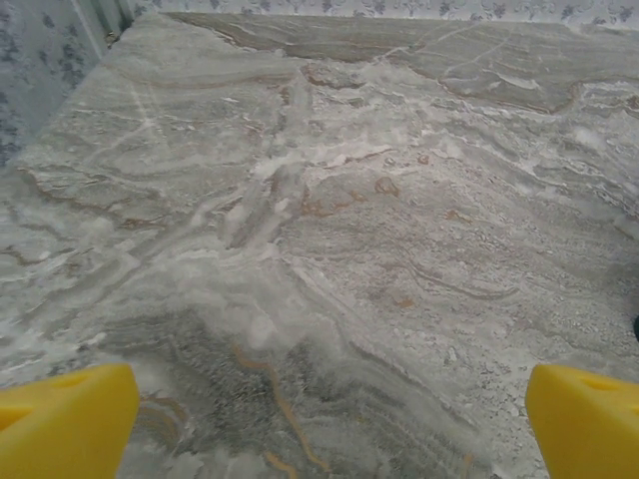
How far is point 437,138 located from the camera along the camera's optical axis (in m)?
0.254

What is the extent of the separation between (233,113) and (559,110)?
229 mm

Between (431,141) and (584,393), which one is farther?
(431,141)

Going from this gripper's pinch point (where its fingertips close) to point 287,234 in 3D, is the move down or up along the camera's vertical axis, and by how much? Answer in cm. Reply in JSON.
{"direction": "up", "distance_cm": 3.8}

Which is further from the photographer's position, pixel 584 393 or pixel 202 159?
pixel 202 159

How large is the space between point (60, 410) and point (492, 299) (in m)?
0.169

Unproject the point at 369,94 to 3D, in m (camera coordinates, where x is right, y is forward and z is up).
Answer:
(0.033, 0.286, 0.107)

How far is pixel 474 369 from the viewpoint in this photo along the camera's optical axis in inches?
6.39

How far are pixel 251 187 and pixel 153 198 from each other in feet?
0.187

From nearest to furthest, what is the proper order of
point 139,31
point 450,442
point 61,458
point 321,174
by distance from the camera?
point 61,458, point 450,442, point 321,174, point 139,31

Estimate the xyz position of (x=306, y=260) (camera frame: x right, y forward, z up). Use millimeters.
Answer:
(-9, 198, -10)

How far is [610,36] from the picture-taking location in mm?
333

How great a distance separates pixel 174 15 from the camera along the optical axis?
1.237 ft

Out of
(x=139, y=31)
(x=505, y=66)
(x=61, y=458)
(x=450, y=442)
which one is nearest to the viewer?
(x=61, y=458)

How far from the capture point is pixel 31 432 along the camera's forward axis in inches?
2.48

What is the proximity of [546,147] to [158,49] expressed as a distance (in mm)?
316

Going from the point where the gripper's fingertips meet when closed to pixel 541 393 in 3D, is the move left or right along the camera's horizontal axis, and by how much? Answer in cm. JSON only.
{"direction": "right", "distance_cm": 4.7}

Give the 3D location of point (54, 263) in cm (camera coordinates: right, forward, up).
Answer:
(-13.9, 19.9, -1.2)

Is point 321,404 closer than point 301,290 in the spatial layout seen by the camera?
Yes

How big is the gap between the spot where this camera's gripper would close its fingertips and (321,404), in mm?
69

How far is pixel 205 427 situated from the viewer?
15.1cm

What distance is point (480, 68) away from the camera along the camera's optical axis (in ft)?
1.002

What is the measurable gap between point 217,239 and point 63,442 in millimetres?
142

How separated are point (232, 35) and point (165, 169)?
177mm

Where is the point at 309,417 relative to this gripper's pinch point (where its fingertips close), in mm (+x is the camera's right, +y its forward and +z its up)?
(-7, 59, -34)

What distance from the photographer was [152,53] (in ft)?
1.088

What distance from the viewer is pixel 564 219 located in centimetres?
21.1
